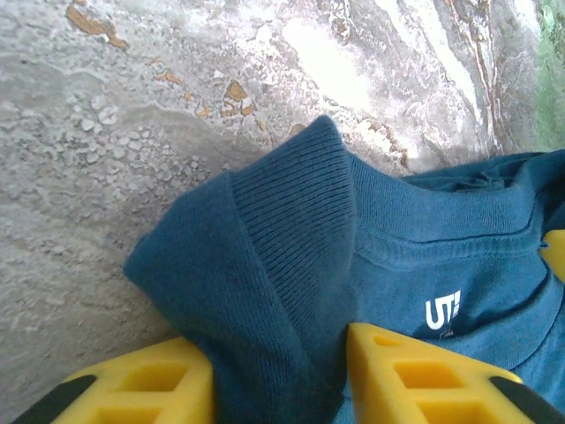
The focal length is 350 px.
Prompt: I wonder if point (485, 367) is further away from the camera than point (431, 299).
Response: No.

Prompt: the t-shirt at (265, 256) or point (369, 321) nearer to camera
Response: The t-shirt at (265, 256).

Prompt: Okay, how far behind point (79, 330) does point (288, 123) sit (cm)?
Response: 2.8 centimetres.

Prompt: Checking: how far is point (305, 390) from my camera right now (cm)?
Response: 7.4 centimetres.

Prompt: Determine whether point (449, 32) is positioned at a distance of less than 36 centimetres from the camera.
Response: Yes.

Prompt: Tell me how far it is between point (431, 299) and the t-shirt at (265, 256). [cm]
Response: 8.6 centimetres.

